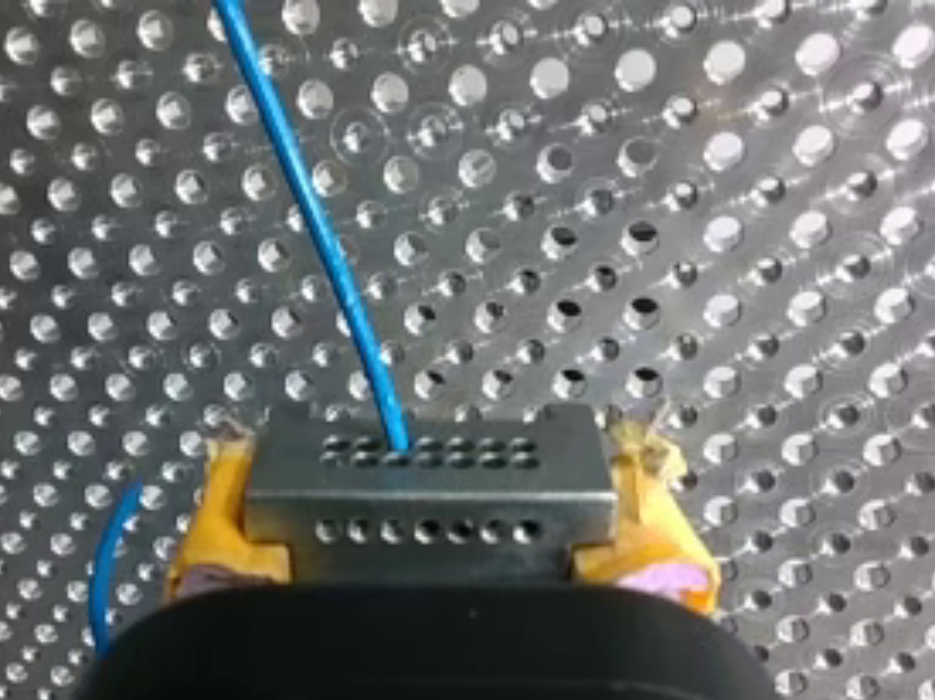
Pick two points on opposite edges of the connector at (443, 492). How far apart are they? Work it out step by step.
True span ≈ 4.3 cm
Edge pixels: (246, 492), (613, 492)
Span in pixels = 613 - 246 = 367 px
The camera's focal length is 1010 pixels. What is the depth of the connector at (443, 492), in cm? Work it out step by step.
Depth = focal length × true span / span in pixels = 1010 × 4.3 / 367 = 11.8 cm
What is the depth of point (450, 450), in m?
0.12
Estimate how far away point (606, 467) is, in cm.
12.3
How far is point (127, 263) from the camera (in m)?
0.30
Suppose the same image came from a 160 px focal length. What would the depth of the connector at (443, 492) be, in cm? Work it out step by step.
Depth = focal length × true span / span in pixels = 160 × 4.3 / 367 = 1.9 cm
